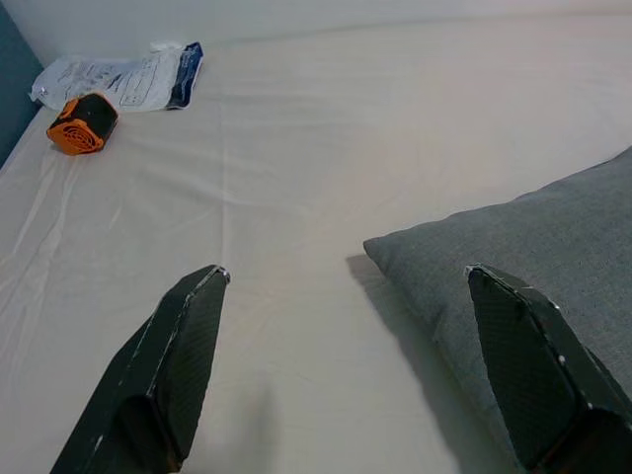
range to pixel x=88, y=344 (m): 0.420
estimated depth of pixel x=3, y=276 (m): 0.492
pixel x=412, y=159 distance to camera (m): 0.550
